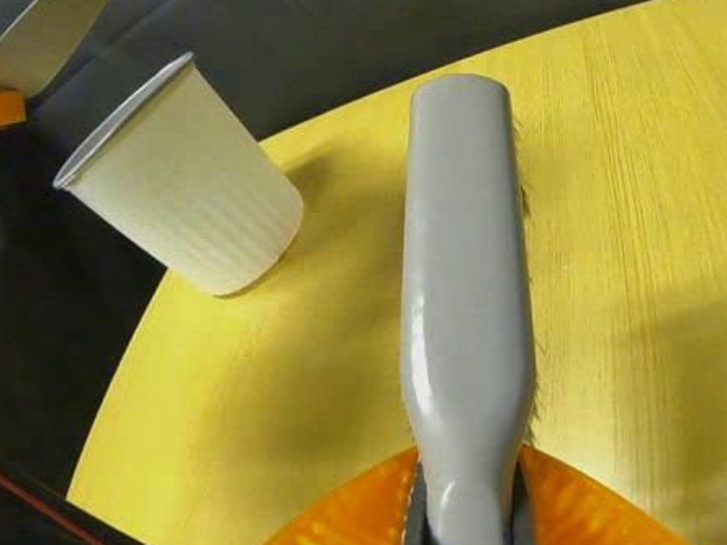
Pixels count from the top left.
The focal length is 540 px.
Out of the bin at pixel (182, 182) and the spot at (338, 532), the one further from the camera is the bin at pixel (182, 182).
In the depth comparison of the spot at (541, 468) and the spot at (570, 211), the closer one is the spot at (541, 468).
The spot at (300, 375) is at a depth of 447 millimetres.
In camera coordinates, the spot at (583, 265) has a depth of 352 millimetres.
